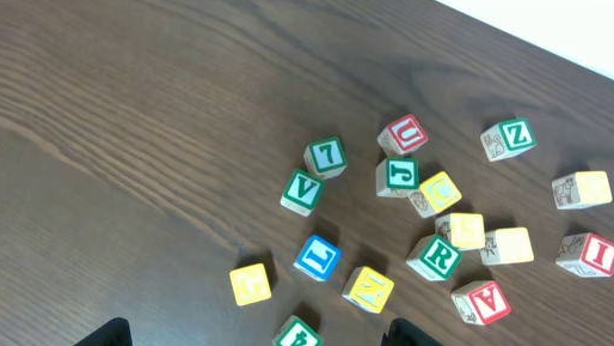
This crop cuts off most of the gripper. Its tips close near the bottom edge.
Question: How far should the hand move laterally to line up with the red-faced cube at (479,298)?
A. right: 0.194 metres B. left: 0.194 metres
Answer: A.

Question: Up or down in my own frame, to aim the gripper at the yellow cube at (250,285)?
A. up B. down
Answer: B.

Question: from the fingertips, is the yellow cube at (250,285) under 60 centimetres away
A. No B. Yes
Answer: B.

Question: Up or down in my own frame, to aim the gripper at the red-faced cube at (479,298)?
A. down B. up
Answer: A.

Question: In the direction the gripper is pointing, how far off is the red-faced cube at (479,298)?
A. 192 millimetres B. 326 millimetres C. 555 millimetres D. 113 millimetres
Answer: A.

